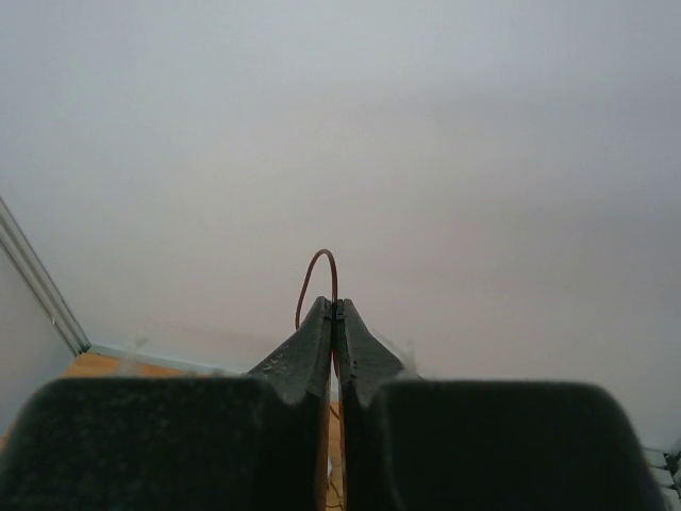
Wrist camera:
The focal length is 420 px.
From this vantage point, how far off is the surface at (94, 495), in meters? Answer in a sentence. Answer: The camera is separated from the surface at (94, 495) by 0.029 meters.
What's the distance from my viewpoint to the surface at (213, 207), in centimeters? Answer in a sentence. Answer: From where the picture was taken, the surface at (213, 207) is about 62.9 centimeters away.
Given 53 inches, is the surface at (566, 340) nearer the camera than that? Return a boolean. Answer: true
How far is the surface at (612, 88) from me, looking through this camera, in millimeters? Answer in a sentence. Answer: The distance between the lens and the surface at (612, 88) is 404 millimeters.
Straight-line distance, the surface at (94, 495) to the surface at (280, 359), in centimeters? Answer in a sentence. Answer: Measured in 3D, the distance from the surface at (94, 495) to the surface at (280, 359) is 6.2 centimeters.
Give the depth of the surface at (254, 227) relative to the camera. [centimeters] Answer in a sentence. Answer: Seen from the camera, the surface at (254, 227) lies at a depth of 62.8 centimeters.
